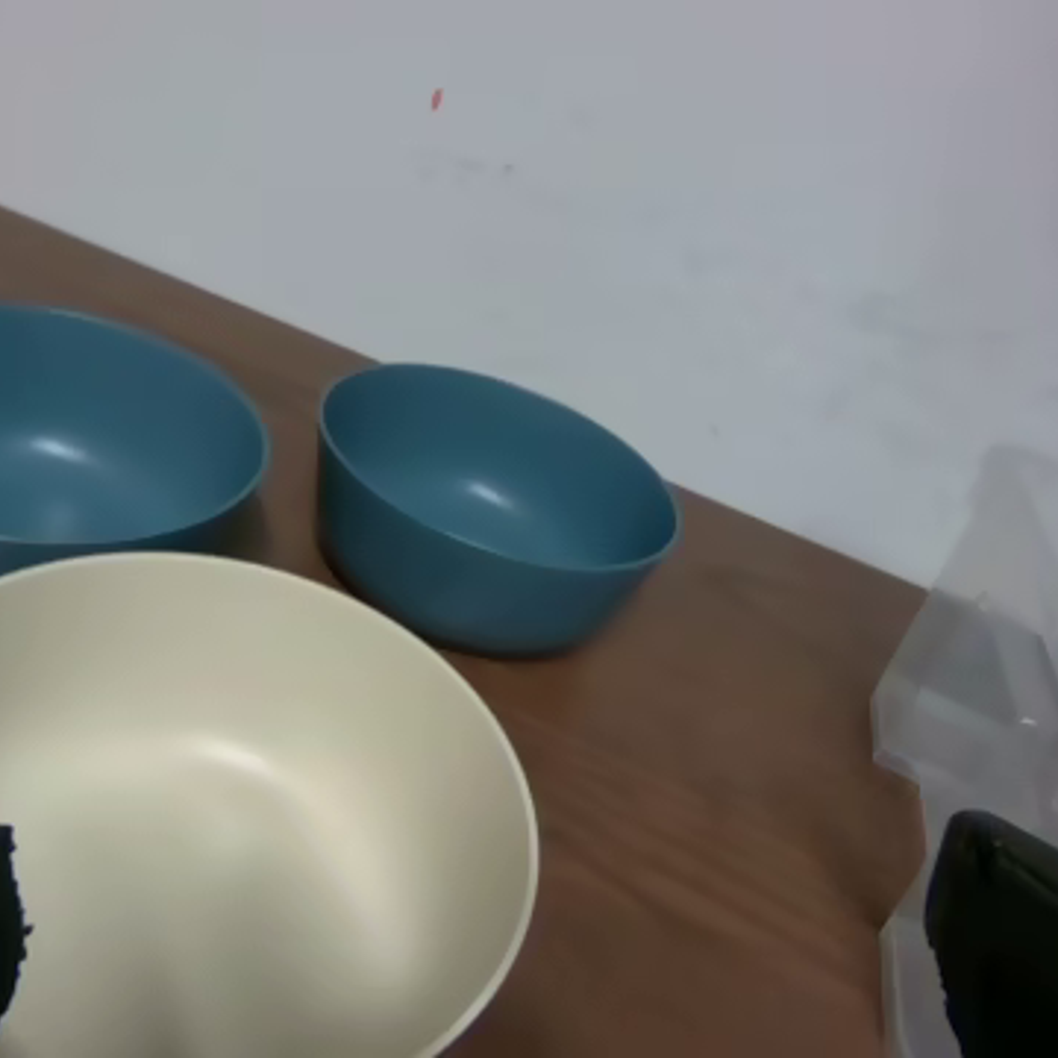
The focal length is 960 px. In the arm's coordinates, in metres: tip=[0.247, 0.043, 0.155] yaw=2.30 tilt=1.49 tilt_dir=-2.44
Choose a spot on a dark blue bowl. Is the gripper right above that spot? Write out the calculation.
Dark blue bowl: pixel (1, 439)
Spot straight below the gripper: below the image
Gap right in the image ≈ -0.153 m
Gap up in the image ≈ 0.306 m
Image right, in the arm's axes = (cos(yaw), sin(yaw)) = (cos(2.30), sin(2.30)) = (-0.666, 0.746)
Image up, in the arm's axes = (-sin(yaw), cos(yaw)) = (-0.746, -0.666)
Move = gap right × image right + gap up × image up = -0.153 × (-0.666, 0.746) + 0.306 × (-0.746, -0.666) = (-0.126, -0.318) m
New position = tip + move = (0.247, 0.043) + (-0.126, -0.318) = (0.121, -0.275) m
Length of the move = √((-0.126)² + (-0.318)²) = 0.342 m
Lined up (within 0.02 m)? 0.342 ≥ 0.02, so no
